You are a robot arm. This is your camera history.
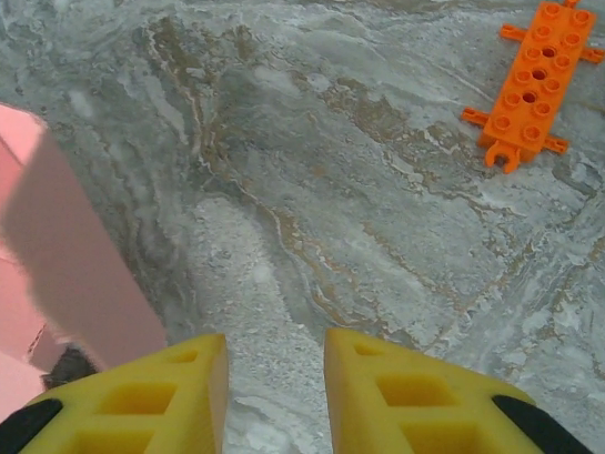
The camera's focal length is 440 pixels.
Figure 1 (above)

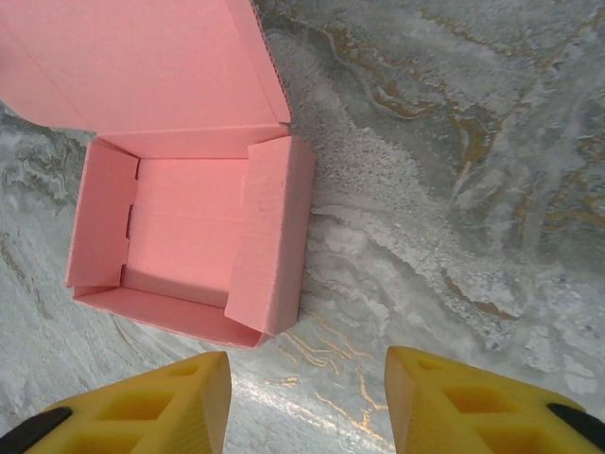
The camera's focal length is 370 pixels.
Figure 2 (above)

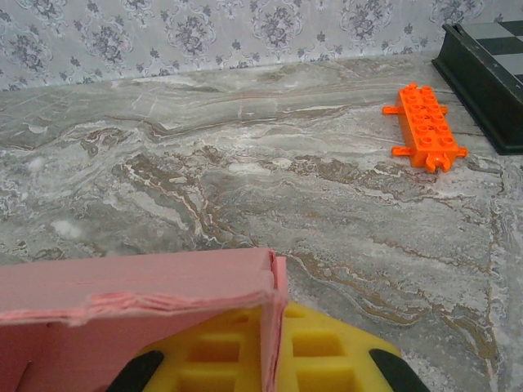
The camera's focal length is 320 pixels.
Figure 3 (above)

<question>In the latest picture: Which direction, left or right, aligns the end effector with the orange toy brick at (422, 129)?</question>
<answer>right</answer>
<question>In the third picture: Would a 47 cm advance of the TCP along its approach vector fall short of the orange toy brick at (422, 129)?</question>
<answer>no</answer>
